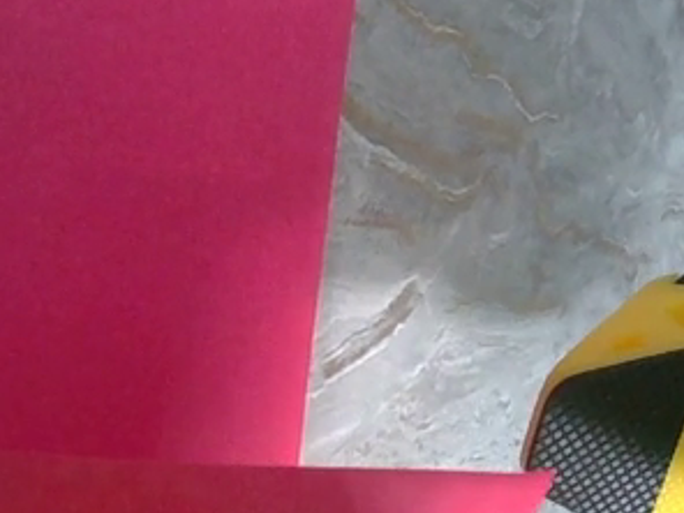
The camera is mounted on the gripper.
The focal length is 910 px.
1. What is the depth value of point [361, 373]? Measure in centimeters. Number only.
14.0
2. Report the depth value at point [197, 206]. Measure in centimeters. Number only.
10.6
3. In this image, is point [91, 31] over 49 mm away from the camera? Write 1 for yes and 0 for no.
1
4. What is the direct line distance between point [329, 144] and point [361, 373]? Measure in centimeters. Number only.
3.8
